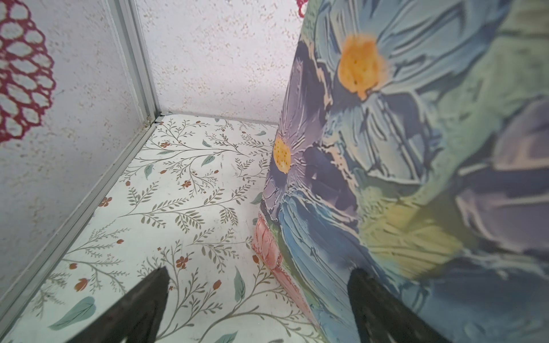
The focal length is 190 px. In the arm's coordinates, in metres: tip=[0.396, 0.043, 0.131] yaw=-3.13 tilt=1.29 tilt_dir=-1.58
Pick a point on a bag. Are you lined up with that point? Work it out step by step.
Bag: at (416, 149)
Going straight down, the gripper lands at: (246, 332)
Error right in the image ~ 0.040 m
Error up in the image ~ 0.010 m
Image right, in the arm's axes = (cos(yaw), sin(yaw)) = (cos(-3.13), sin(-3.13)) = (-1.000, -0.012)
Image up, in the arm's axes = (-sin(yaw), cos(yaw)) = (0.012, -1.000)
Move = error right * image right + error up * image up = 0.040 * (-1.000, -0.012) + 0.010 * (0.012, -1.000) = (-0.040, -0.010) m
Goal = tip + move = (0.396, 0.043) + (-0.040, -0.010) = (0.356, 0.033) m
Length of the move = sqrt((-0.040)**2 + (-0.010)**2) = 0.041 m
Lined up (within 0.02 m)? 0.041 >= 0.02, so no
